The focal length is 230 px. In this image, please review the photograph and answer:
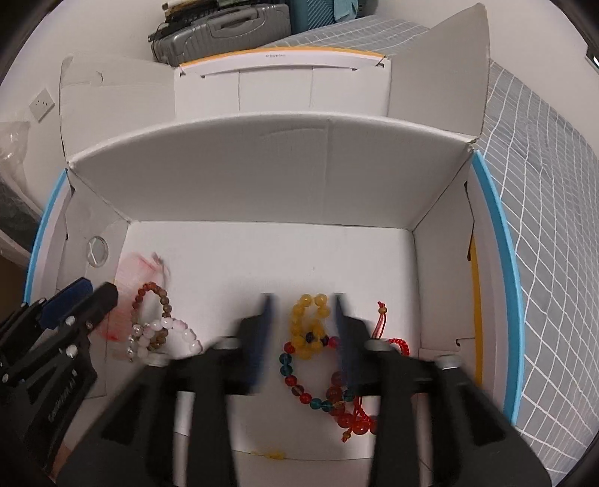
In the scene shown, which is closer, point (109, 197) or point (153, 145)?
point (153, 145)

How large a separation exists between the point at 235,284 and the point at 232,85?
29.1cm

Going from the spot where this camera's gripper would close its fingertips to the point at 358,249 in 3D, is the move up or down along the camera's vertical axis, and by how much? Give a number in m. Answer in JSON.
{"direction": "up", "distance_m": 0.032}

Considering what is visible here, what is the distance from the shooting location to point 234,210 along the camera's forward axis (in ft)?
0.657

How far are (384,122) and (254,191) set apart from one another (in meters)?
0.109

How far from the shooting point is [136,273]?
20.1 cm

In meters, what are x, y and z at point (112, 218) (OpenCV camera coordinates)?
(-0.221, -0.030, 0.195)

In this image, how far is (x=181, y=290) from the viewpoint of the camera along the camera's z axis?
194mm

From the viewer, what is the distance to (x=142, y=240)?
0.706 feet

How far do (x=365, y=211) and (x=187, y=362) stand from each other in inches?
6.69

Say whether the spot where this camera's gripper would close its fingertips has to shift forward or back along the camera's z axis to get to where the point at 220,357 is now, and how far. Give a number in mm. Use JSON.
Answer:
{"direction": "back", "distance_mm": 59}

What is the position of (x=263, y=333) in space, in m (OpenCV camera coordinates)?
(-0.017, 0.037, 0.089)

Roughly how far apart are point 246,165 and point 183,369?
0.127 m

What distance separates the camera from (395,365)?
0.221ft

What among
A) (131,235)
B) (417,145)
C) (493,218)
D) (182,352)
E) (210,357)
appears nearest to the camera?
(210,357)

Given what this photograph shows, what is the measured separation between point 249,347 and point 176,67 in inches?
16.65

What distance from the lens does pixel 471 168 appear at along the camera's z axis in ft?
0.360

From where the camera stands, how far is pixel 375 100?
0.283 metres

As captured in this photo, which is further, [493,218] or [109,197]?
[109,197]

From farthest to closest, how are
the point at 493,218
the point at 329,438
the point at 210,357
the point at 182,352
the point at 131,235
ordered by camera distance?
the point at 131,235 > the point at 182,352 > the point at 329,438 > the point at 493,218 > the point at 210,357

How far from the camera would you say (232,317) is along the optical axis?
0.185 metres

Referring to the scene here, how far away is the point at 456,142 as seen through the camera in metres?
0.107

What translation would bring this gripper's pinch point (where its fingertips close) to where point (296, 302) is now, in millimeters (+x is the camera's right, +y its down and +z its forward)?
(-9, 12, 60)

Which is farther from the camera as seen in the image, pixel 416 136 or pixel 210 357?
pixel 416 136

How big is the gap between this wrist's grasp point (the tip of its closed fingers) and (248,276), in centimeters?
8.7

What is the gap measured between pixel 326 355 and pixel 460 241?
13.2 centimetres

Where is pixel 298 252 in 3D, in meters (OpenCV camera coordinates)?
(-0.006, 0.007, 0.207)
